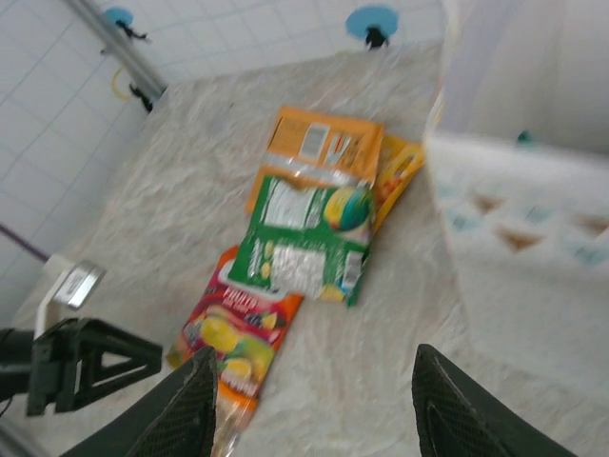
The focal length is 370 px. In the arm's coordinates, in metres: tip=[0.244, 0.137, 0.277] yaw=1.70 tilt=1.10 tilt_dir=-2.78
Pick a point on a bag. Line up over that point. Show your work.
Bag: pixel (357, 208)
Where the gripper would land: (453, 444)
Gap right in the picture ≈ -0.047 m
Gap up in the picture ≈ 0.213 m
Picture right, in the arm's axes = (cos(yaw), sin(yaw)) = (cos(1.70), sin(1.70)) = (-0.129, 0.992)
Picture up, in the arm's axes = (-sin(yaw), cos(yaw)) = (-0.992, -0.129)
Move = gap right × picture right + gap up × picture up = -0.047 × (-0.129, 0.992) + 0.213 × (-0.992, -0.129) = (-0.205, -0.074) m
New position = tip + move = (0.244, 0.137) + (-0.205, -0.074) = (0.039, 0.063) m
Length of the move = √((-0.205)² + (-0.074)²) = 0.218 m
Lined up to begin with (within 0.02 m)? 0.218 ≥ 0.02, so no
